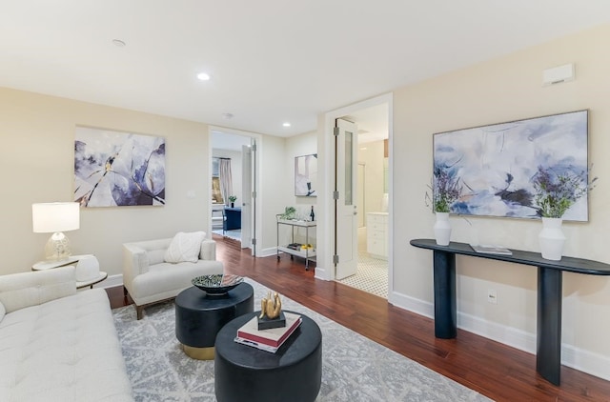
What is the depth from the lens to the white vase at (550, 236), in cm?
186.2
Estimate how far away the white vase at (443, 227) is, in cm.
240.4
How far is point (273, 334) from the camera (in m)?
1.541
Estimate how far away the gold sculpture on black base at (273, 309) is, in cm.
162.6
